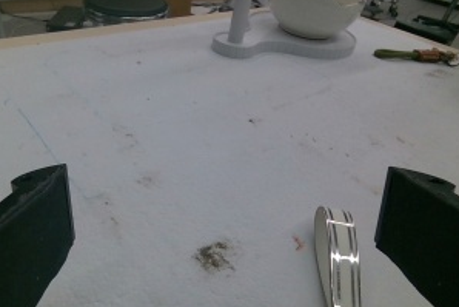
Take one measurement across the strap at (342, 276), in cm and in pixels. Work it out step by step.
True span: about 2.0 cm
Endpoints: (321, 279), (359, 274)
Span in the image = sqrt((359 - 321)^2 + (279 - 274)^2) = 38 px
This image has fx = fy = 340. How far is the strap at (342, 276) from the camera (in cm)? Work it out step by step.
Depth = focal length * true span / span in the image = 340 * 2.0 / 38 = 17.9 cm
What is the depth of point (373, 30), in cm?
62.9
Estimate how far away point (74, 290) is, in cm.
16.8
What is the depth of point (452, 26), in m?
3.005
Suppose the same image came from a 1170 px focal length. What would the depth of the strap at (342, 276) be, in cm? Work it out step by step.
Depth = focal length * true span / span in the image = 1170 * 2.0 / 38 = 61.6 cm
